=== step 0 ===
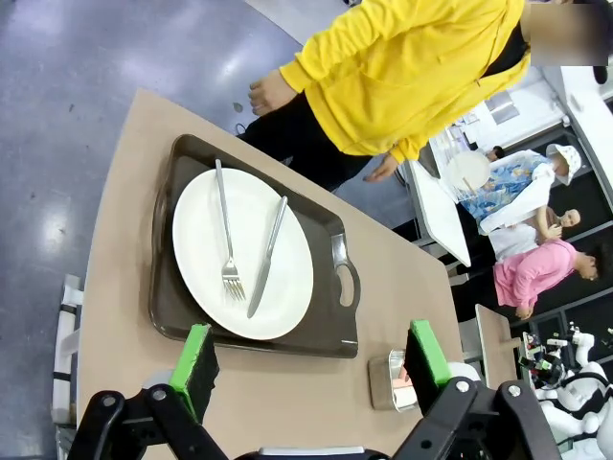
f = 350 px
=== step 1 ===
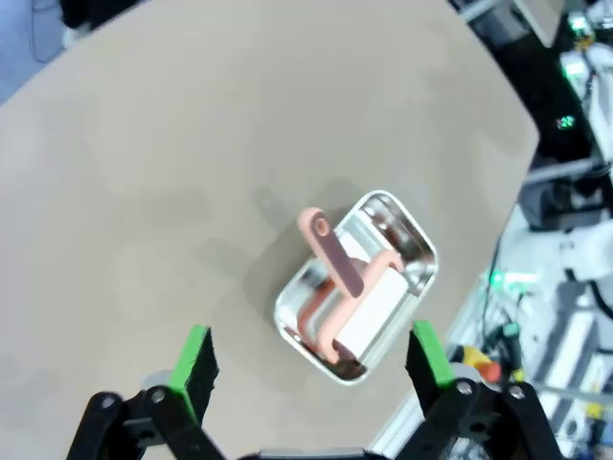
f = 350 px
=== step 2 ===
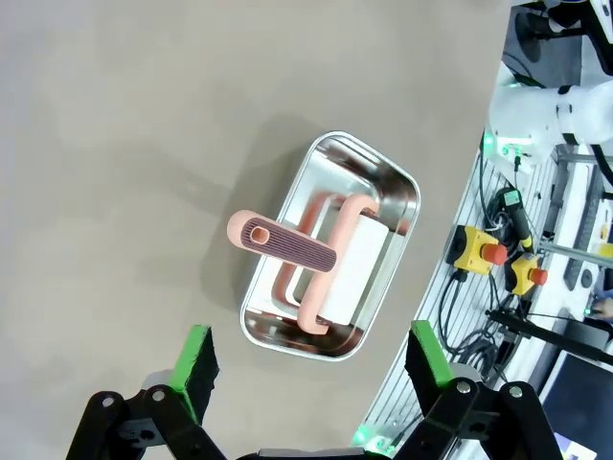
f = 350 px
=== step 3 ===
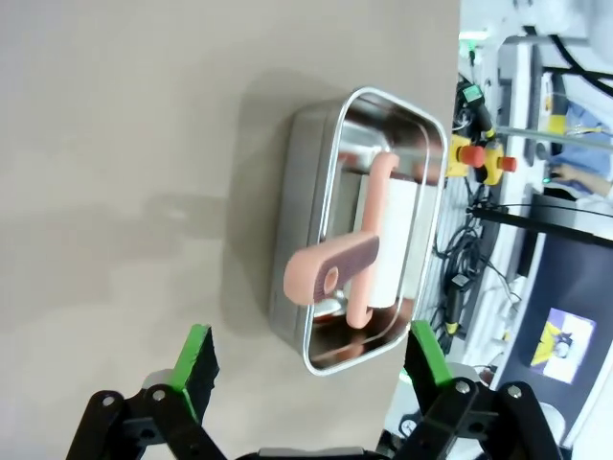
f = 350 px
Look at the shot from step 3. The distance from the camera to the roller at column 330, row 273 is 15 centimeters.
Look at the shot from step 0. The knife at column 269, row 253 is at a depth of 52 centimeters.
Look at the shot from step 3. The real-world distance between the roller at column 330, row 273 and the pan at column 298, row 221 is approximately 6 centimeters.
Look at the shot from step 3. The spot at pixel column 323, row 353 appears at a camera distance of 24 centimeters.
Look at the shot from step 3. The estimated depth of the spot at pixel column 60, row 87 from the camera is 13 centimeters.
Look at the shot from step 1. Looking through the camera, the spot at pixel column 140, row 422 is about 8 centimeters away.
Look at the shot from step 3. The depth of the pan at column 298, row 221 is 21 centimeters.
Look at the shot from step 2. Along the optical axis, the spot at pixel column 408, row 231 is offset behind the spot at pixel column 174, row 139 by 5 centimeters.
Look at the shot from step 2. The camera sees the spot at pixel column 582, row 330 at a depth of 86 centimeters.
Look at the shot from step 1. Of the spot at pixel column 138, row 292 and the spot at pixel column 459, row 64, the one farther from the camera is the spot at pixel column 459, row 64.
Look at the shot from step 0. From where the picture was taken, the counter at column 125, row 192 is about 39 centimeters away.
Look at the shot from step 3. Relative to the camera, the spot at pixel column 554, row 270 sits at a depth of 77 centimeters.
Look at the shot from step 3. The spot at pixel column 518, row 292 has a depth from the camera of 114 centimeters.
